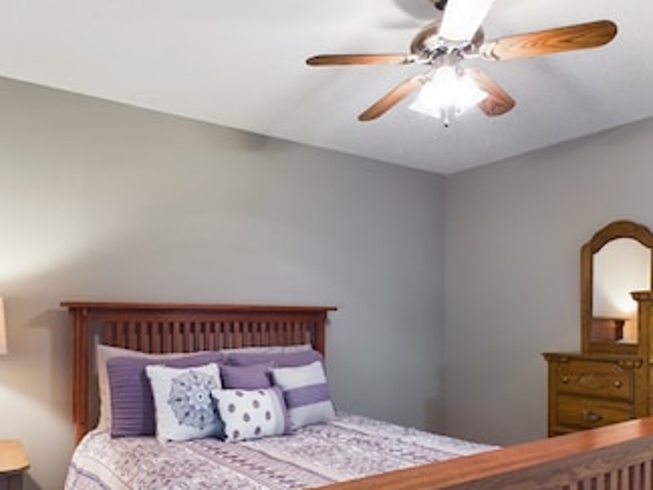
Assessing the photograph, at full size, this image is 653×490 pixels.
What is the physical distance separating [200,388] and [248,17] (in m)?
1.67

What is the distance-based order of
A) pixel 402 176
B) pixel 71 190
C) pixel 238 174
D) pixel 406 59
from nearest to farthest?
1. pixel 406 59
2. pixel 71 190
3. pixel 238 174
4. pixel 402 176

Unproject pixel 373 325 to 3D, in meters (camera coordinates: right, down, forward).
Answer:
(0.35, 0.65, 4.35)

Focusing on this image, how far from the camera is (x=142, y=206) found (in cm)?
330

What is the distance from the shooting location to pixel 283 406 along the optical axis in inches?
109

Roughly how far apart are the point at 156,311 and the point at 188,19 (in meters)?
1.53

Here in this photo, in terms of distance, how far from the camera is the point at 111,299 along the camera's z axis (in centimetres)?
310

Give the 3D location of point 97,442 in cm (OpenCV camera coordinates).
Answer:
(-111, 96, 248)

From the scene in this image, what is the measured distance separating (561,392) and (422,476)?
2.91 metres

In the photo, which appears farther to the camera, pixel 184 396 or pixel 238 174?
pixel 238 174

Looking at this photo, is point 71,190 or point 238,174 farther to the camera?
point 238,174

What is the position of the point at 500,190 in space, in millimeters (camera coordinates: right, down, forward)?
(1324, -377, 4620)

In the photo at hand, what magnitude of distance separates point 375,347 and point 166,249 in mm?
1845

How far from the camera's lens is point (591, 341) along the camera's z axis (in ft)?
12.8

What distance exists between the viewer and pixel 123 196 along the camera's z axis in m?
3.24

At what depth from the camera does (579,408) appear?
3565mm

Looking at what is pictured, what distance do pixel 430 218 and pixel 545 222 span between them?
0.93 m

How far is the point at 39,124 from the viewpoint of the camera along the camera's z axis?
302 cm

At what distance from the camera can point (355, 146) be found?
4.20m

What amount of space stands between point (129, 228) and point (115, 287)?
14.1 inches

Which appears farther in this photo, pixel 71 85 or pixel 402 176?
pixel 402 176

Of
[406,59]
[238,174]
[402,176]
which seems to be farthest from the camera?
[402,176]

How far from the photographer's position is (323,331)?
3.83 metres
